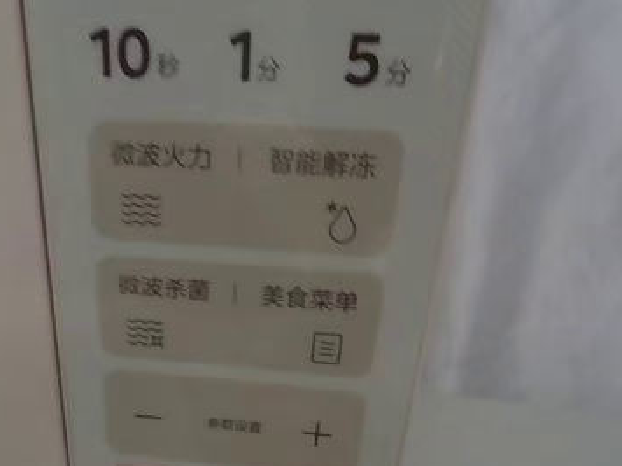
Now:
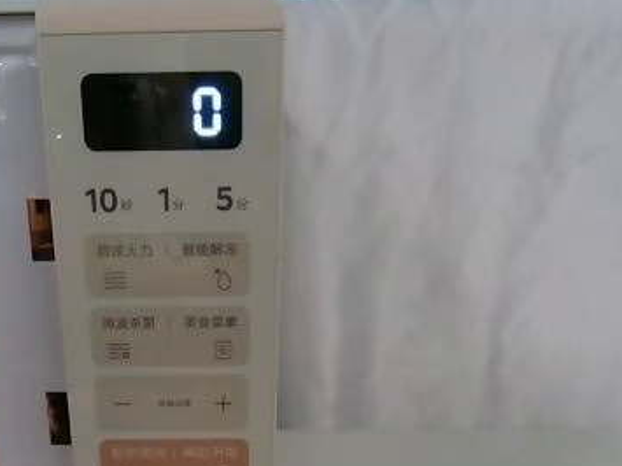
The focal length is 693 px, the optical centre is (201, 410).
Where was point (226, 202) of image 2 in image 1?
[367, 67]
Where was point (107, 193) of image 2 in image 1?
[132, 38]
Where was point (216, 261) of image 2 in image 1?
[331, 188]
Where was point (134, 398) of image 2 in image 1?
[167, 410]
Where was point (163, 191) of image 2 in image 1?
[241, 40]
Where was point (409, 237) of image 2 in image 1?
[605, 142]
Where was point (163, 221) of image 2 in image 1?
[238, 103]
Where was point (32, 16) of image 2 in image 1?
out of view
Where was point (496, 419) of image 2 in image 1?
out of view
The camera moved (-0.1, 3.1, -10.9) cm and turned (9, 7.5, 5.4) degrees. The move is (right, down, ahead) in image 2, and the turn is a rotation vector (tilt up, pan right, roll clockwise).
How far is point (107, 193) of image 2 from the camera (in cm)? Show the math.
Same point in image 1: (132, 38)
Lens distortion: small
With the camera's turn undone = (132, 38) rotated by (-9, -7.5, -5.4) degrees = (18, 173)
Disparity in x = 18 - 107 = -89 px
Pixels from centre = 18 - 201 = -183 px
Depth = (focal length * move right - pixels from centre * move ahead) / disparity = (693 * (-0.1) - (-183) * (-10.9)) / (-89) = (-69.3 - 1994.7) / (-89) = -2064 / (-89) = 23.2 cm
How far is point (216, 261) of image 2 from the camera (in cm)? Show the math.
Same point in image 1: (331, 188)
Lens distortion: small
With the camera's turn undone = (331, 188) rotated by (-9, -7.5, -5.4) degrees = (220, 299)
Disparity in y = 299 - 261 = 38 px
Pixels from centre = 299 - 410 = -111 px
Depth = (focal length * move down - pixels from centre * move ahead) / disparity = (693 * 3.1 - (-111) * (-10.9)) / 38 = (2148.3 - 1209.9) / 38 = 938.4 / 38 = 24.7 cm
